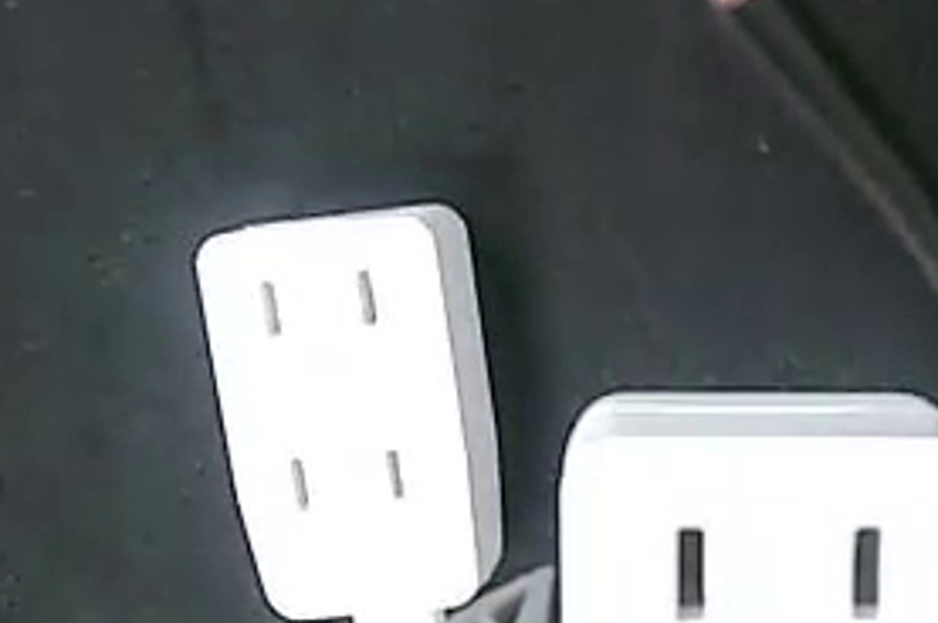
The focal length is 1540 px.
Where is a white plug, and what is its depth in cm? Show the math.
Position in the image: (343, 330)
Edges: (226, 453), (491, 415)
Size in pixels = √((491 − 226)² + (453 − 415)²) = 268 px
Real size ≈ 3.2 cm
Depth = focal length × real size / size in pixels = 1540 × 3.2 / 268 = 18.4 cm
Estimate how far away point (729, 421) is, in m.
0.120
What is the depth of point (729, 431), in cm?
11.8
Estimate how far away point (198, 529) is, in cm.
20.4
